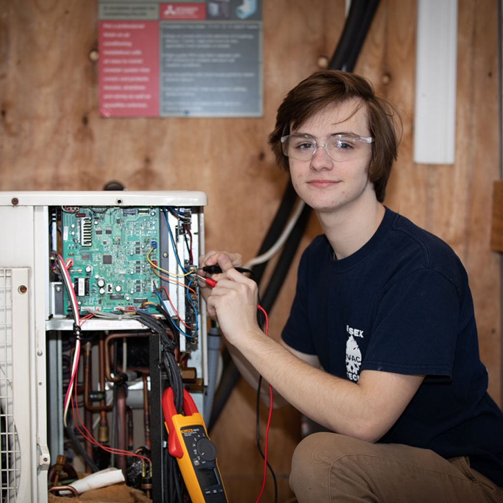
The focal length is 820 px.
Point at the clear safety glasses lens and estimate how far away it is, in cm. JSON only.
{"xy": [330, 146], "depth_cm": 136.4}
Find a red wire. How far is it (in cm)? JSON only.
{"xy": [93, 440], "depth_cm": 145.5}
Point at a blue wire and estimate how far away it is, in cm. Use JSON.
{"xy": [183, 270], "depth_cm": 138.4}
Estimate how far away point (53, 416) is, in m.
1.519
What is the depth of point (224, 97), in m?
1.771
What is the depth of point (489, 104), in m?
1.816
